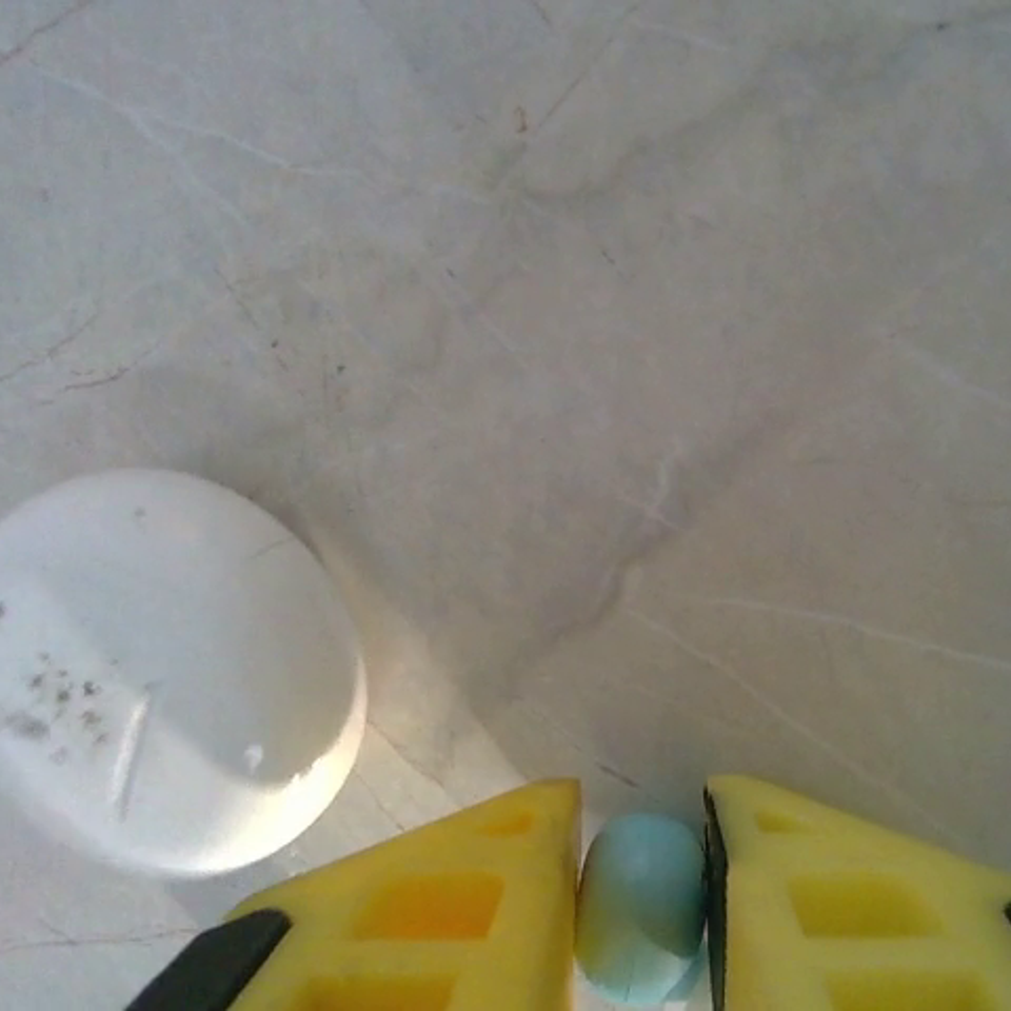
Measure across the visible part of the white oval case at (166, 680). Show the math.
Actual span ≈ 4.9 cm
Opposite edges: (166, 470), (166, 877)
Span in pixels = 877 − 470 = 407 px
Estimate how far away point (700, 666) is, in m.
0.09
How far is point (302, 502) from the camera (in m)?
0.10
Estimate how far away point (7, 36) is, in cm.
9.3
